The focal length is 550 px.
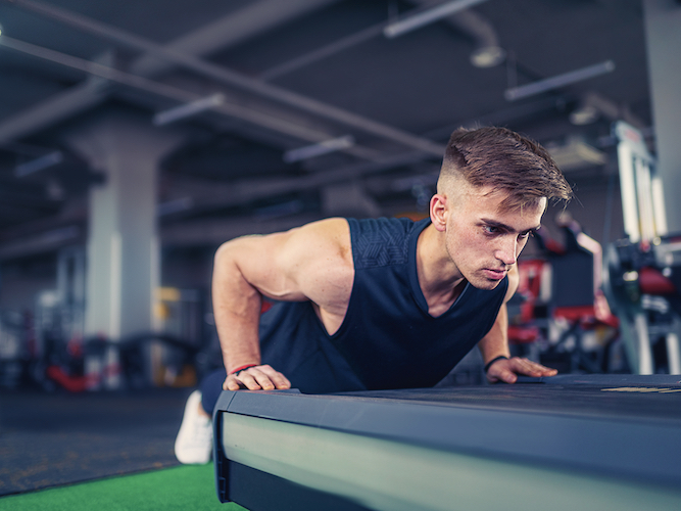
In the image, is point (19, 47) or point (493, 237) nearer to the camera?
point (493, 237)

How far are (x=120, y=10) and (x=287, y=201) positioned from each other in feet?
17.7

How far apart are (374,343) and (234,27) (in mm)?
4447

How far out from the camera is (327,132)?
756 cm

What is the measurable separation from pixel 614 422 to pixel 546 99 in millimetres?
7010

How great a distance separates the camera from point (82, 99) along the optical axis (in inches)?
242

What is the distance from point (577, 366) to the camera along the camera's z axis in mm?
4239

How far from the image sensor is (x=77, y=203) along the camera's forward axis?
1040 centimetres

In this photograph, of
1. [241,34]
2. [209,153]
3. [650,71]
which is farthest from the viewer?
[209,153]

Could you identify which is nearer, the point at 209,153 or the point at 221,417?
the point at 221,417

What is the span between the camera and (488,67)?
19.4 feet

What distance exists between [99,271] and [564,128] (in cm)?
645

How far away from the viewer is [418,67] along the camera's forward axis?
5843mm

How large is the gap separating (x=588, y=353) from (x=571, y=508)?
5.49m

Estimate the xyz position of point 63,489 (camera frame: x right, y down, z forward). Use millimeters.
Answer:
(-689, 580, 1351)

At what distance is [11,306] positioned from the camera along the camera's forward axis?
571 inches

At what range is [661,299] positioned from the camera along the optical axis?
105 inches

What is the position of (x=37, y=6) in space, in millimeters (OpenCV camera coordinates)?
(-2284, -1872, 4084)

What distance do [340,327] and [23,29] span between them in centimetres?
481

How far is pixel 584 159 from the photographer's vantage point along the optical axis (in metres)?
6.71

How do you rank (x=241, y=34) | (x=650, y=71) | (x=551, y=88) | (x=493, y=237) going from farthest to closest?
(x=551, y=88) → (x=241, y=34) → (x=650, y=71) → (x=493, y=237)

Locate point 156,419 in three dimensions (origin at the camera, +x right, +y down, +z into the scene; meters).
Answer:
(-1.01, 0.90, 3.00)

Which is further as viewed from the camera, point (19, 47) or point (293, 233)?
point (19, 47)
